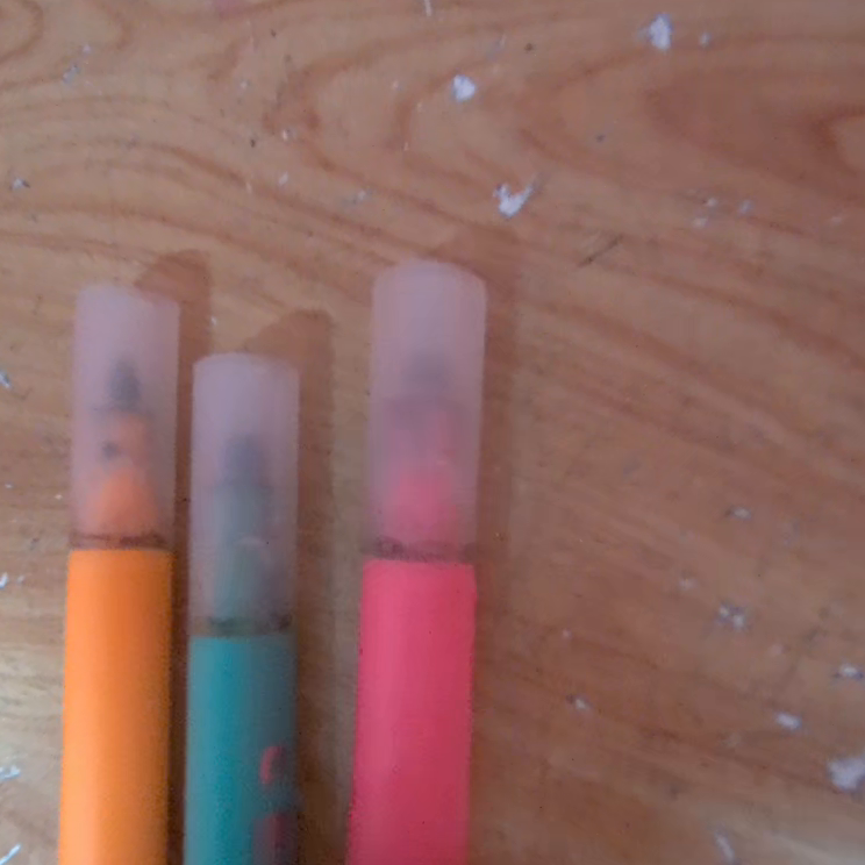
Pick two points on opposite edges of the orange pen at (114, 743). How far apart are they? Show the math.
Real size ≈ 1.5 cm
Edge pixels: (62, 742), (168, 746)
Size in the image = sqrt((168 - 62)^2 + (746 - 742)^2) = 106 px
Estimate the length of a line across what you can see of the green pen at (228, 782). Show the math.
Real size ≈ 1.5 cm
Edge pixels: (187, 782), (295, 782)
Size in the image = 295 - 187 = 108 px
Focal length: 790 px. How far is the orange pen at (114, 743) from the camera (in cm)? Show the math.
Distance from the camera = focal length * real size / size in the image = 790 * 1.5 / 106 = 11.2 cm
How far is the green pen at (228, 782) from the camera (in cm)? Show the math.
Distance from the camera = focal length * real size / size in the image = 790 * 1.5 / 108 = 11.0 cm
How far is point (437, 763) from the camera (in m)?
0.10
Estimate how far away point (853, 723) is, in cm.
9.4
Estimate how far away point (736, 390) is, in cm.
10.1
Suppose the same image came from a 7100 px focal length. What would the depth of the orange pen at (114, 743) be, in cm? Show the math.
Distance from the camera = focal length * real size / size in the image = 7100 * 1.5 / 106 = 100.5 cm
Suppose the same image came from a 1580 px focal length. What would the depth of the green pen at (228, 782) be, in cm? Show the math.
Distance from the camera = focal length * real size / size in the image = 1580 * 1.5 / 108 = 21.9 cm
